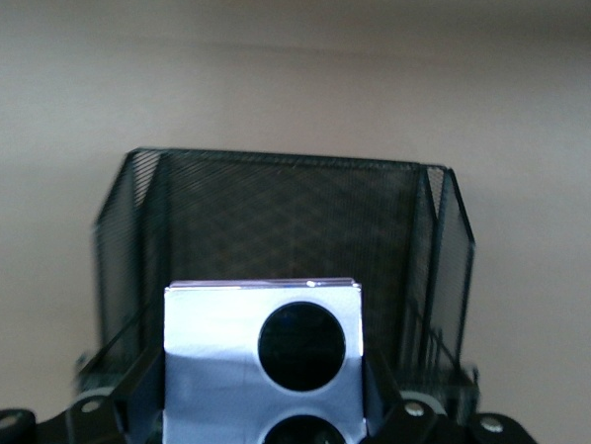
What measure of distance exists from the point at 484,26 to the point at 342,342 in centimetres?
33.5

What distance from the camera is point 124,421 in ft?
0.37

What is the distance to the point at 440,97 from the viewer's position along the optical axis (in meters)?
0.35

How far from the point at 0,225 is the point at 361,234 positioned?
13.62 inches

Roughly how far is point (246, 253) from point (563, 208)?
1.026 feet

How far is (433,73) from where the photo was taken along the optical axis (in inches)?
13.69

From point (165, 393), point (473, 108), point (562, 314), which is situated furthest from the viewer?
point (562, 314)

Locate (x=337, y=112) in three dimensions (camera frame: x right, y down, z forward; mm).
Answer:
(38, -101, 351)

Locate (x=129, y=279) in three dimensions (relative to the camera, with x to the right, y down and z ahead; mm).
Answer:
(-124, 43, 285)

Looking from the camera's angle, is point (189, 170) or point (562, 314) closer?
point (189, 170)

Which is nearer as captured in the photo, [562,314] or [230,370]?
[230,370]

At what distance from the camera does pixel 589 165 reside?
36.6 centimetres

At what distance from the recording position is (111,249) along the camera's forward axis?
253 mm

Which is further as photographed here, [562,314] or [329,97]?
[562,314]

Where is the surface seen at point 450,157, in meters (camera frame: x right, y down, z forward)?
(0.146, -0.061, 0.361)

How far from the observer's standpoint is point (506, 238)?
1.234 feet

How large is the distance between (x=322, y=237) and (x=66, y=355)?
0.29 metres

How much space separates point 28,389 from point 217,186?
0.29 meters

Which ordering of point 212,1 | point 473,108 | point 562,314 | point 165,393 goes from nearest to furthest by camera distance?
point 165,393 < point 212,1 < point 473,108 < point 562,314

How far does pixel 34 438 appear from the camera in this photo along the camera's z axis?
102 mm

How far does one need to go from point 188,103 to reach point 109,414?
293 millimetres

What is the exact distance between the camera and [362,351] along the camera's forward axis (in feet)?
0.48

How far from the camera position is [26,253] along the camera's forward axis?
36.6cm
